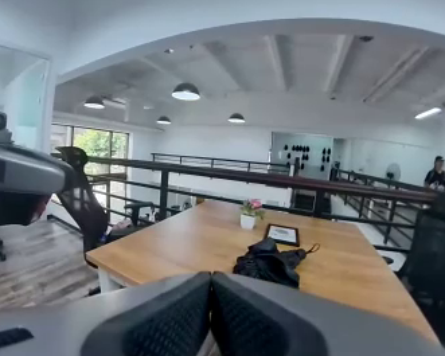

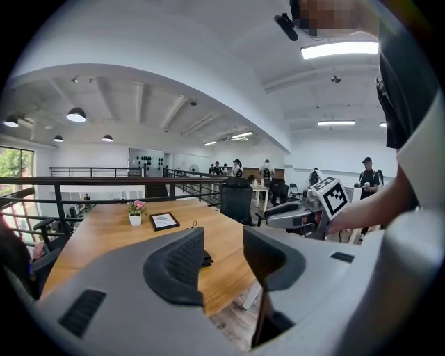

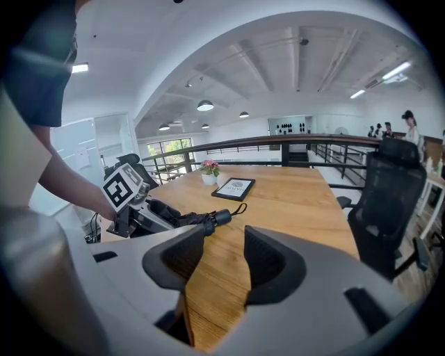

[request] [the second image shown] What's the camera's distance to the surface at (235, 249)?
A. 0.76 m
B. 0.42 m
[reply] B
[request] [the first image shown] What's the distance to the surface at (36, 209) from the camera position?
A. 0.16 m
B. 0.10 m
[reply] A
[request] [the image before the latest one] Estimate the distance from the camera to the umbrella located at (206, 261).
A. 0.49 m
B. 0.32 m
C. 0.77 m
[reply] B
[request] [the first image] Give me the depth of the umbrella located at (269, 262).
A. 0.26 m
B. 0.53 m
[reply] B
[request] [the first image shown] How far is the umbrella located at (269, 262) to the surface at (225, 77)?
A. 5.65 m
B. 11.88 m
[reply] A
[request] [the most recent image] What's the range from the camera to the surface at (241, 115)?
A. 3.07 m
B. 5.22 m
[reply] B
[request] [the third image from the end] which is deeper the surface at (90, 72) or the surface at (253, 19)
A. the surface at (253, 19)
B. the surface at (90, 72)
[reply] B
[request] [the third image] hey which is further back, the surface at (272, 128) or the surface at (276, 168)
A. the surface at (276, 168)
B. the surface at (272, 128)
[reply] B
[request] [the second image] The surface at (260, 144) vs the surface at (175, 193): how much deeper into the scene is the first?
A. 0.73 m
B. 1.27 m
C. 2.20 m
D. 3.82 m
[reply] D
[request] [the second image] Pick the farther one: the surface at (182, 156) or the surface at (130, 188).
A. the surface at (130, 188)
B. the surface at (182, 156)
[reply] B
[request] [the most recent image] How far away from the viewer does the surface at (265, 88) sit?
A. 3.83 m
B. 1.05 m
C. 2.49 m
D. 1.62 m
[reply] A
